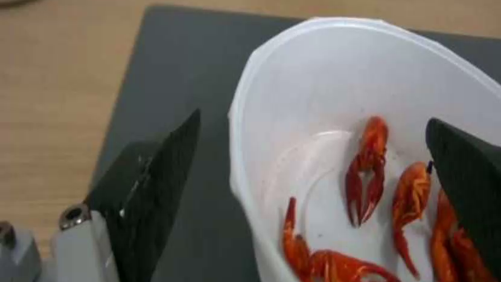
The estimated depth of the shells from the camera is 28 cm.
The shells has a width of 3 cm.
